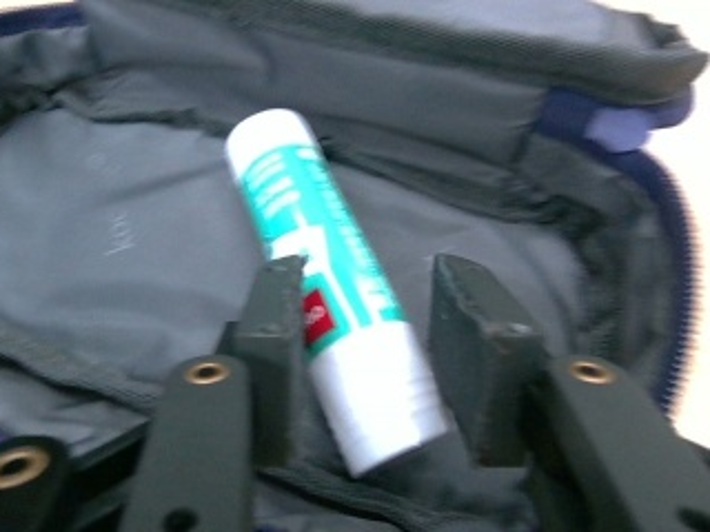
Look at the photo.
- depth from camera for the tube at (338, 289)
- 0.095 meters
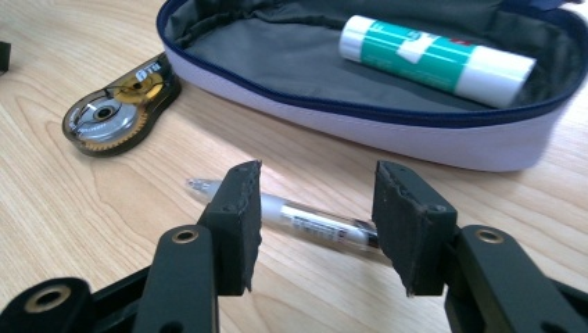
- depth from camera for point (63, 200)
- 0.161 meters
